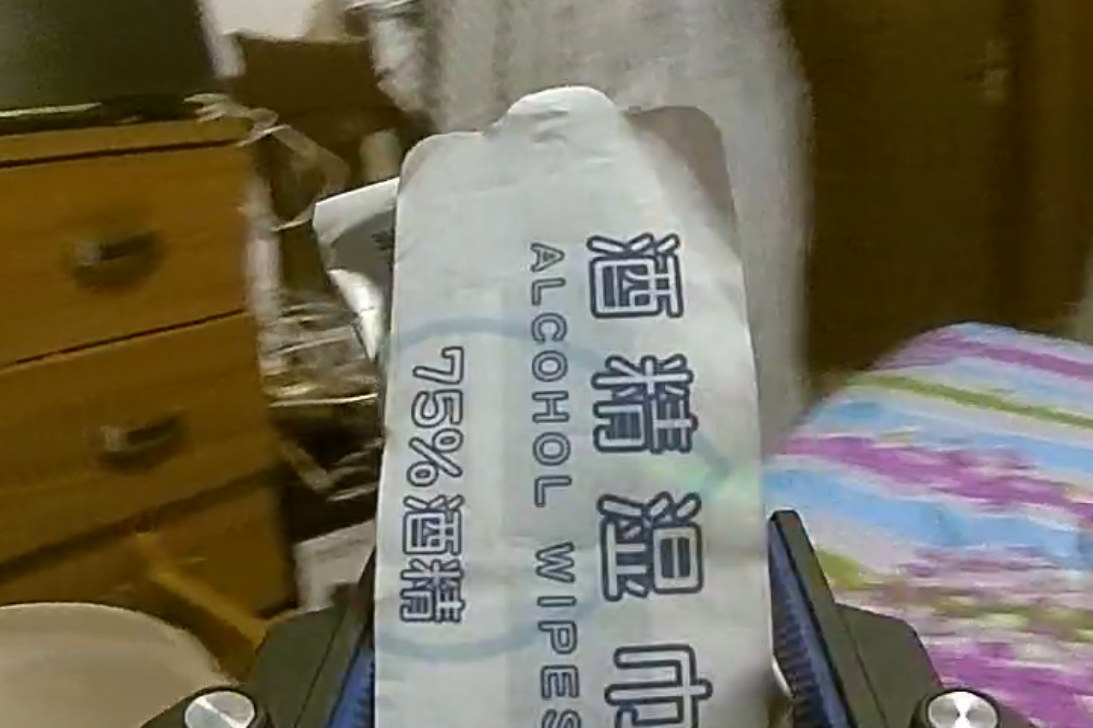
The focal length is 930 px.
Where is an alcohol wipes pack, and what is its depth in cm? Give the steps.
Position in the image: (572, 511)
Endpoints: (378, 499), (762, 503)
Apparent span = √((762 - 378)² + (503 - 499)²) = 384 px
Real span ≈ 4.2 cm
Distance from the camera = focal length × real span / apparent span = 930 × 4.2 / 384 = 10.2 cm
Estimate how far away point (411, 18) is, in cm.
150.3
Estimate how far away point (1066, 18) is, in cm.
175.5
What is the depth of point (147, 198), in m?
0.82
